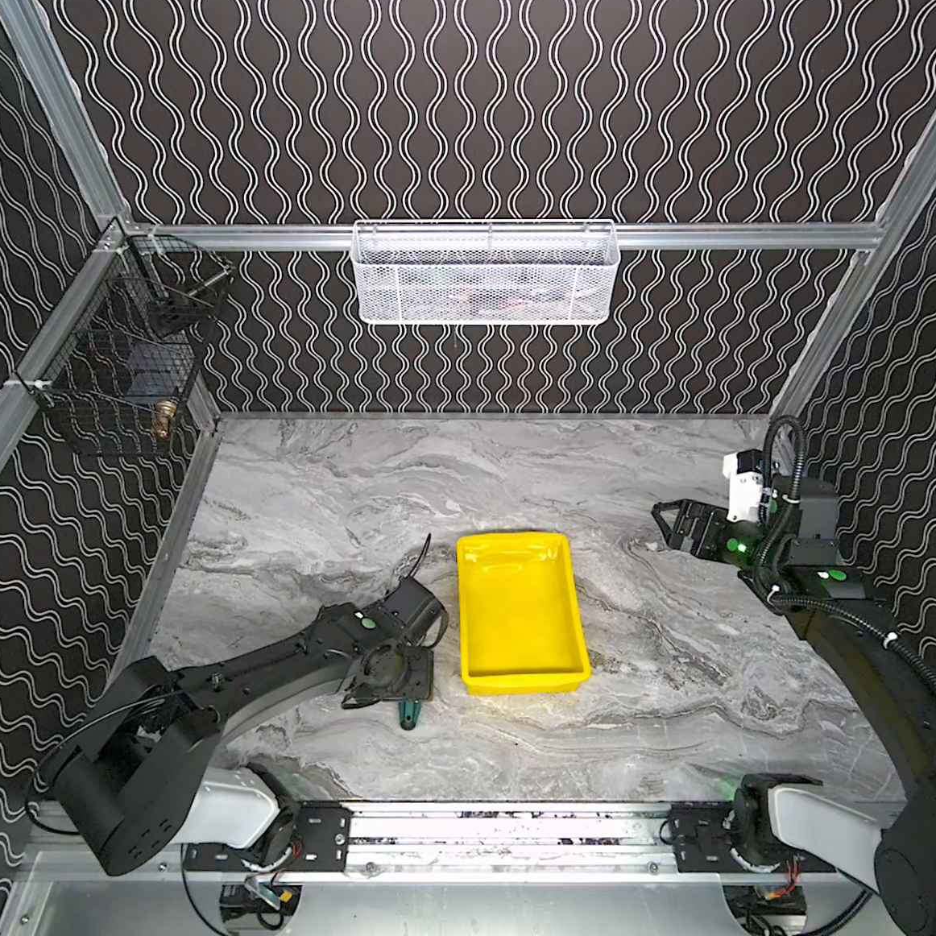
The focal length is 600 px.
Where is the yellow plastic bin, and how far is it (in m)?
(520, 617), 0.935 m
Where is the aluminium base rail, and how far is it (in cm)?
(385, 841), 76.7 cm
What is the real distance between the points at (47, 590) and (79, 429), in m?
0.23
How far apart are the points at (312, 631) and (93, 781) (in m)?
0.21
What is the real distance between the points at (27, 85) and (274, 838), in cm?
96.4
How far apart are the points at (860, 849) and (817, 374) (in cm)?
88.3
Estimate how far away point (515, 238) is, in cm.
92.8
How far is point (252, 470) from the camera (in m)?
1.15
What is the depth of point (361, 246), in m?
0.94
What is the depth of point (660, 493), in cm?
112.5
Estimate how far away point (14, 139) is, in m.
0.75
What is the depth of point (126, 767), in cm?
45.0
